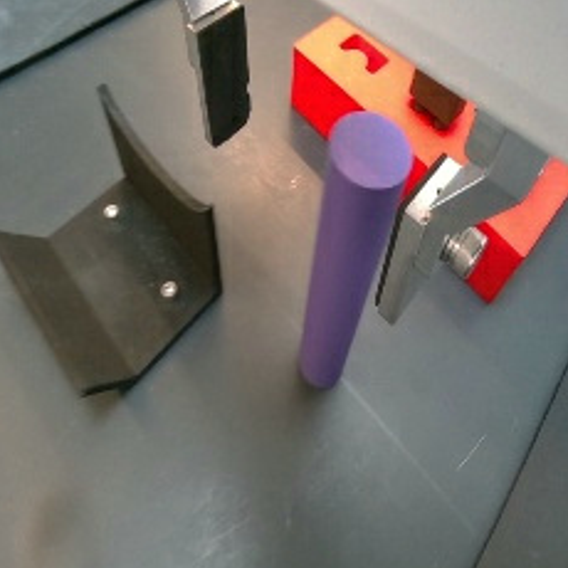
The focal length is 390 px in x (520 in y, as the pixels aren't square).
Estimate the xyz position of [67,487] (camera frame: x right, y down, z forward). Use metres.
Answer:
(-0.131, 0.092, 0.233)

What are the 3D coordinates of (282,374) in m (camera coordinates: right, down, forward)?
(-0.001, 0.047, 0.269)

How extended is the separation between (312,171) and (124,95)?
0.195 metres

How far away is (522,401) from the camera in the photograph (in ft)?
0.881

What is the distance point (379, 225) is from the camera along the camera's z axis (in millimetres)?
154

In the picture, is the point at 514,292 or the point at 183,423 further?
the point at 514,292

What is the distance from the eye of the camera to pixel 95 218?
30.4 centimetres

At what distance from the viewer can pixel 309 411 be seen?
0.259 m

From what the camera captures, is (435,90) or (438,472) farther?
(435,90)

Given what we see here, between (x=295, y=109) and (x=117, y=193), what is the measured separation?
176 mm

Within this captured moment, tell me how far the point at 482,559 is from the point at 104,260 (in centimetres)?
28.9

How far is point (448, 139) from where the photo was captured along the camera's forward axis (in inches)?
11.75

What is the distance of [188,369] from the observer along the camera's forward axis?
0.874 ft

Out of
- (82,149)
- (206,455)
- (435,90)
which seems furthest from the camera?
(82,149)

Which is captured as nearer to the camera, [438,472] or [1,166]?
[438,472]

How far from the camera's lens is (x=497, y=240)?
268mm

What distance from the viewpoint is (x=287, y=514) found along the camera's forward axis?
0.765ft

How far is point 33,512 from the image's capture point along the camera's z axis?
22.7 centimetres

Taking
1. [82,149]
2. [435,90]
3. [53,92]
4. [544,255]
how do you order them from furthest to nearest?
[53,92], [82,149], [544,255], [435,90]

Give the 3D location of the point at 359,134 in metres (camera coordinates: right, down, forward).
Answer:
(0.030, -0.044, 0.150)

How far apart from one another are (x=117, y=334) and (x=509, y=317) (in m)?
0.291

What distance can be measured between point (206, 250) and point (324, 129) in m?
0.162

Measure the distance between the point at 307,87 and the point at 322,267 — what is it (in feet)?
0.693
